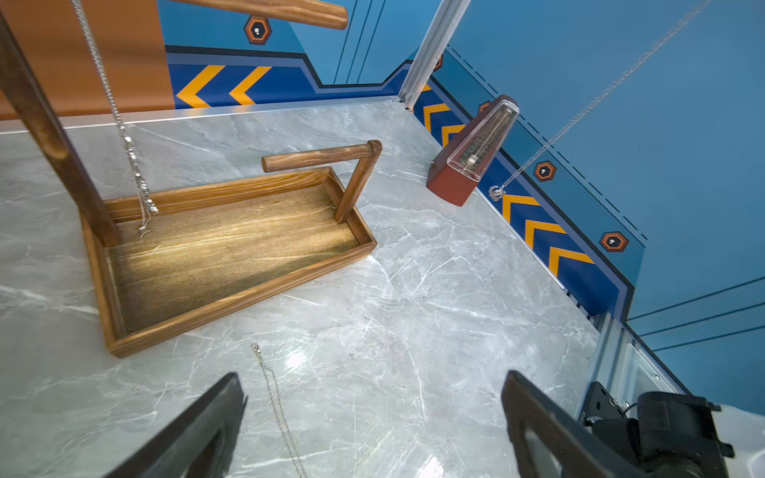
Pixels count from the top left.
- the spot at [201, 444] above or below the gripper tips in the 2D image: below
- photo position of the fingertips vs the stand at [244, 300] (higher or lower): lower
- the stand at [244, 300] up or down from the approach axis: down
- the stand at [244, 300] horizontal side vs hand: left
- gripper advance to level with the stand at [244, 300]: 171 millimeters
